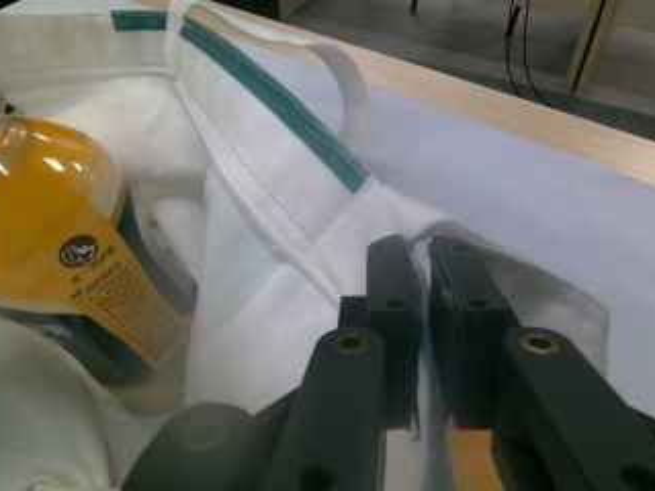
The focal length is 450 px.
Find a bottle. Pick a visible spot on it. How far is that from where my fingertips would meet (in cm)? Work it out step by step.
Where the fingertips would meet: at (413, 270), depth ~ 11.2 cm
Bottle: at (48, 258), depth ~ 12.5 cm
Forward = object depth - fingertip depth = 12.5 - 11.2 = 1.3 cm
Right of the fingertips ~ -10.3 cm
Down from the fingertips ~ -0.3 cm
Straight-line distance = sqrt(forward**2 + right**2 + down**2) = sqrt(1.3**2 + (-10.3)**2 + (-0.3)**2) = 10.4 cm
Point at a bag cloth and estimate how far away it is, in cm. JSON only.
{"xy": [269, 205], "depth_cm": 14.6}
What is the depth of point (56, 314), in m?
0.139
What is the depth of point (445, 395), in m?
0.084
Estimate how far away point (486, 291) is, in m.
0.083
